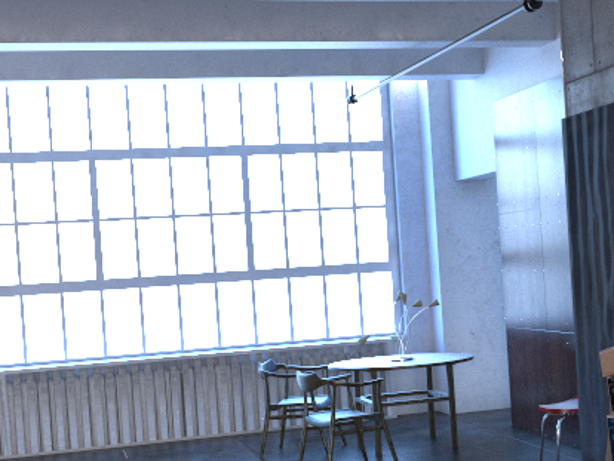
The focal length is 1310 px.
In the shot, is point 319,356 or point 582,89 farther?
point 319,356

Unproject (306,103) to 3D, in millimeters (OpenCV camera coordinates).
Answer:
(7, -1365, 14349)

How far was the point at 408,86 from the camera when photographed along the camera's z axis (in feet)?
47.4

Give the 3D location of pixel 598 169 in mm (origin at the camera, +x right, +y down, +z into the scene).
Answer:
(1684, -359, 7508)

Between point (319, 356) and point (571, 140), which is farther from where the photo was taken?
point (319, 356)

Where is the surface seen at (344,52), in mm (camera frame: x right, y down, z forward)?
(369, -1691, 12679)

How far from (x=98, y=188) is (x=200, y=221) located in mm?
1065

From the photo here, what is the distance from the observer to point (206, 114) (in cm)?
1415

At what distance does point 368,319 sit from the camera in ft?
47.2

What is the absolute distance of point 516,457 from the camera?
10.7 metres

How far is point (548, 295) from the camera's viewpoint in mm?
11402

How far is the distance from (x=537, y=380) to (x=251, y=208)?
3925 mm

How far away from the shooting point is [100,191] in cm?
1394

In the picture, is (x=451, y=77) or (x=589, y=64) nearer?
(x=589, y=64)

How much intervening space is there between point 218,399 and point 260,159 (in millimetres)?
2568

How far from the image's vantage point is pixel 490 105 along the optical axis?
504 inches

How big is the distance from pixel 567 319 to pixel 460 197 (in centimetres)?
335

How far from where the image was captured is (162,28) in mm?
10419

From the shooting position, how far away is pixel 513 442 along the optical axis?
1151cm

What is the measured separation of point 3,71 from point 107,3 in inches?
83.7

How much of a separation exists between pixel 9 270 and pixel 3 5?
4.15 metres
